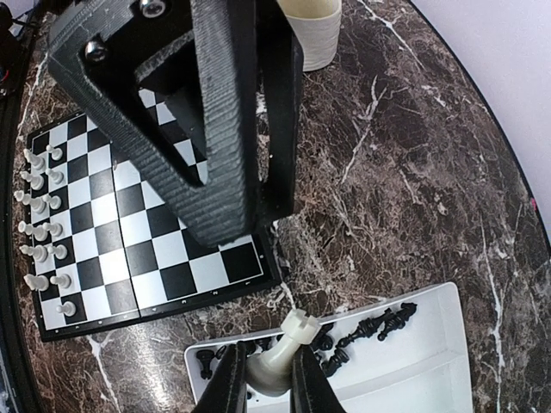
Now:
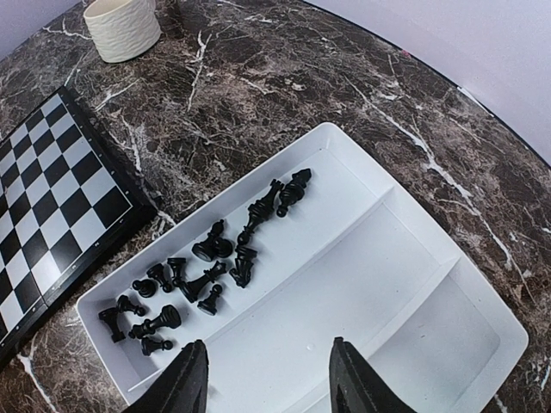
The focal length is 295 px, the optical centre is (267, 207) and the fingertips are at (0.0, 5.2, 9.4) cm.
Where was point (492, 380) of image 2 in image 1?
out of view
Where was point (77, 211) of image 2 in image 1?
[201, 247]
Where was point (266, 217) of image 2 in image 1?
[368, 336]
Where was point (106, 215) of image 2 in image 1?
[232, 268]
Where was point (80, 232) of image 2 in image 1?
[199, 271]
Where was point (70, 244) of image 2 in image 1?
[185, 277]
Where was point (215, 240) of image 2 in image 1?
[322, 335]
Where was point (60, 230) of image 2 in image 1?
[177, 256]
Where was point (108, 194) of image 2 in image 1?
[240, 247]
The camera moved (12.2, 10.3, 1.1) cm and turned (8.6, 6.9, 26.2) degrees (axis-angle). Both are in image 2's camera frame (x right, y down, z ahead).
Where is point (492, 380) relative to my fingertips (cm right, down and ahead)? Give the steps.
Same point in image 1: out of view, so can't triangulate
Estimated depth ≈ 15.7 cm
Right of the camera ≈ 17.8 cm
Down from the camera ≈ 13.7 cm
Offset = (right, down, depth) - fingertips = (17.8, 13.7, 15.7) - (0.0, 5.2, 9.4) = (17.8, 8.5, 6.3) cm
Is that point where the fingertips would close? no
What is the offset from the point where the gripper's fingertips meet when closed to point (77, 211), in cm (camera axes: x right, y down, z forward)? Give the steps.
Same point in image 1: (201, 247)
Lens distortion: too large to triangulate
Estimated depth ≈ 24.5 cm
Right of the camera ≈ -18.4 cm
Down from the camera ≈ 0.4 cm
Offset = (right, down, depth) - fingertips = (-18.4, 0.4, 24.5) - (0.0, 5.2, 9.4) = (-18.4, -4.8, 15.1) cm
Is that point where the fingertips would close? no
